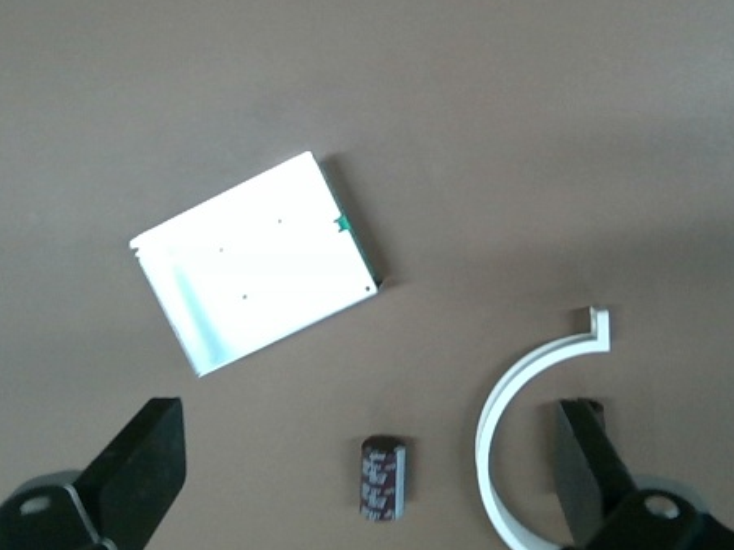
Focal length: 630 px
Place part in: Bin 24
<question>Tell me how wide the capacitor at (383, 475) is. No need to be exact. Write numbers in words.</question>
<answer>Thirty millimetres</answer>
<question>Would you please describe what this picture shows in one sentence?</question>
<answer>A flat, boxy metallic object, a small dark cylinder with printed markings and a curved strip lie on a plain brownish-grey surface, with two black gripper fingers at the lower edges.</answer>
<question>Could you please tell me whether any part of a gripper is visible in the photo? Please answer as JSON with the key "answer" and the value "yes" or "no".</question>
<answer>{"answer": "yes"}</answer>
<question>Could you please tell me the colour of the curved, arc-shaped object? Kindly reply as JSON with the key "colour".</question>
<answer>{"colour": "white"}</answer>
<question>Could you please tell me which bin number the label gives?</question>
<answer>The label gives bin number 24.</answer>
